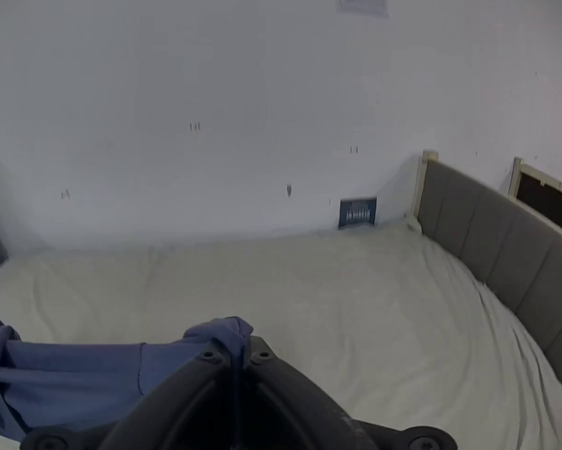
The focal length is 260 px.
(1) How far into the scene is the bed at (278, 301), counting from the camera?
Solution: 0.707 metres from the camera.
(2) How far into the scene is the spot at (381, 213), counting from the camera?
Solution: 1.155 metres from the camera.
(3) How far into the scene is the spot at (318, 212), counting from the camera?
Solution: 1.103 metres from the camera.
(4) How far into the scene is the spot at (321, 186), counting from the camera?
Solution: 1.055 metres from the camera.
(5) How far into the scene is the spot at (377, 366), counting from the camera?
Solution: 0.506 metres from the camera.
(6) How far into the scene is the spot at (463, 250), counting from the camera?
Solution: 0.780 metres from the camera.
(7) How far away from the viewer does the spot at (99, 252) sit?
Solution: About 0.907 metres.
